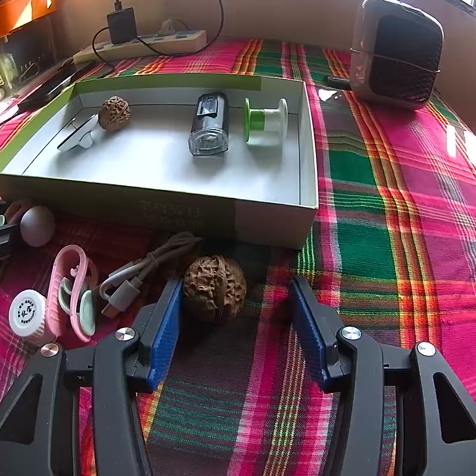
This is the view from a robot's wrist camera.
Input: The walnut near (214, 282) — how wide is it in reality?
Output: approx. 2.7cm
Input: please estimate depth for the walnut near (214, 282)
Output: approx. 10.8cm
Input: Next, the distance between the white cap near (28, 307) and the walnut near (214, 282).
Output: approx. 9.8cm
